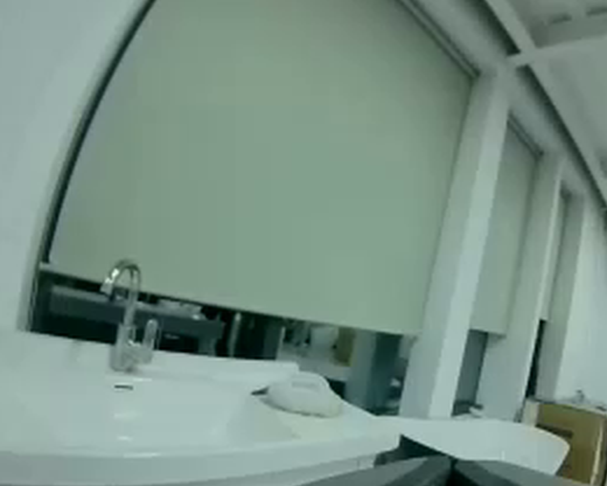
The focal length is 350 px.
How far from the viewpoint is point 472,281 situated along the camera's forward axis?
168.5 centimetres

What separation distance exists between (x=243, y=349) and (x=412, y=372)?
83.7 centimetres

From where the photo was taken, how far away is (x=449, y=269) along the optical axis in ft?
5.454

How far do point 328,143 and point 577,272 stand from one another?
8.744ft

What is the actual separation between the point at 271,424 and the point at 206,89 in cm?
99.7

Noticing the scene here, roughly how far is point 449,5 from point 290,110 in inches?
40.99

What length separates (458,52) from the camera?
1775 millimetres

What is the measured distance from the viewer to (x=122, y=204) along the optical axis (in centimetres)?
106.0

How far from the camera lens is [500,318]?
2144 mm

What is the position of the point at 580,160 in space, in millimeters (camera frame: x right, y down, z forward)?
(2346, -835, 2445)

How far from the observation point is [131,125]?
1064 mm

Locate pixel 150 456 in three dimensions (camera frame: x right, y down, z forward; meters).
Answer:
(-0.230, 0.279, 0.456)

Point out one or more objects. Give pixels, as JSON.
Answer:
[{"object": "vanity", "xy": [89, 419]}]

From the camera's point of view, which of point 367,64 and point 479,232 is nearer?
point 367,64

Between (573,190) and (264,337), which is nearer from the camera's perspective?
(264,337)

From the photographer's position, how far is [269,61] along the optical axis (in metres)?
1.267

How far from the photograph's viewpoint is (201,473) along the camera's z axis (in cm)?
49.0

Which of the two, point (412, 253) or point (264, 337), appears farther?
point (412, 253)
